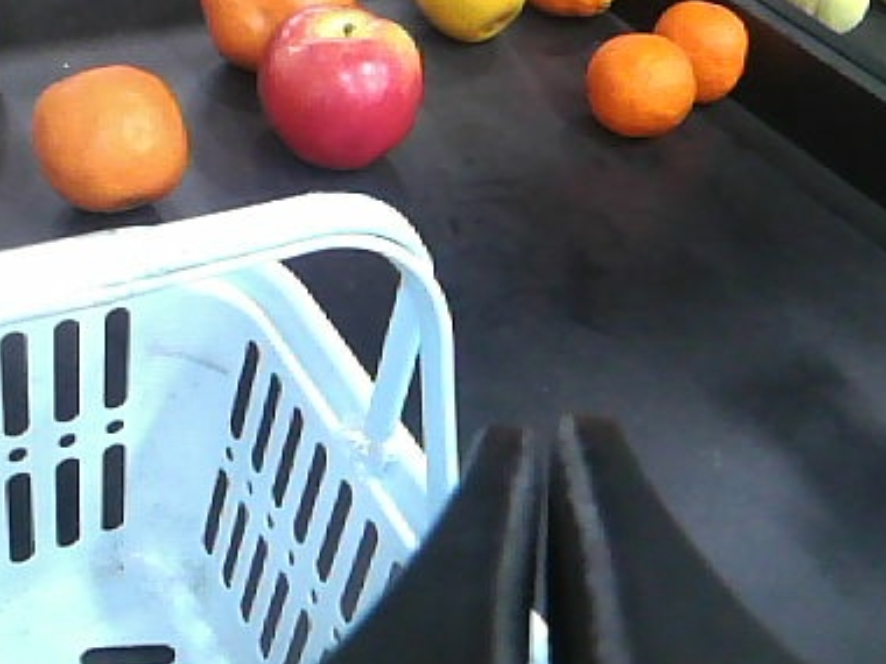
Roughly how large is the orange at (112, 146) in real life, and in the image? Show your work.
Real size ≈ 7.2 cm
Edges: (93, 69), (127, 207)
Size in the image = sqrt((127 - 93)^2 + (207 - 69)^2) = 142 px
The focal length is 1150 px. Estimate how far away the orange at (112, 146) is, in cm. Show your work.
Depth = focal length * real size / size in the image = 1150 * 7.2 / 142 = 58.3 cm
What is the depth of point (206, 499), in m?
0.443
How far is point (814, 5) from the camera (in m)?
0.994
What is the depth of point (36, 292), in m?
0.231
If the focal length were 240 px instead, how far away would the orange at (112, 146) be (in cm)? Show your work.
Depth = focal length * real size / size in the image = 240 * 7.2 / 142 = 12.2 cm
